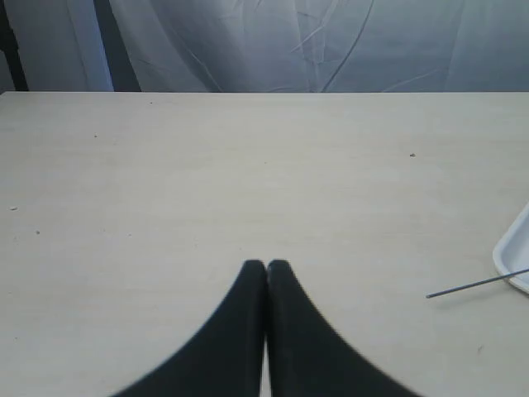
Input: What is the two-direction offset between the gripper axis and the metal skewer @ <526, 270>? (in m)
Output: Go 0.213 m right and 0.115 m down.
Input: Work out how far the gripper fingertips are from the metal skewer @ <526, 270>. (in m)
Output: Close to 0.307 m.
